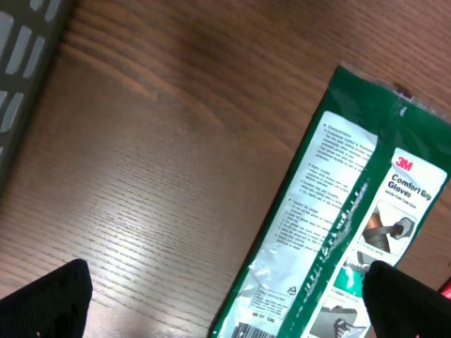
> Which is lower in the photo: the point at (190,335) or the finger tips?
The point at (190,335).
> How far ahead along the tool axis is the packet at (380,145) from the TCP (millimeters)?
167 mm.
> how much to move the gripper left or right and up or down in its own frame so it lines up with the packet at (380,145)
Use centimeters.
Right by 13.0 cm and down by 2.2 cm.
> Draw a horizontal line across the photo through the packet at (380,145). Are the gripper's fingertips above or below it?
Below.
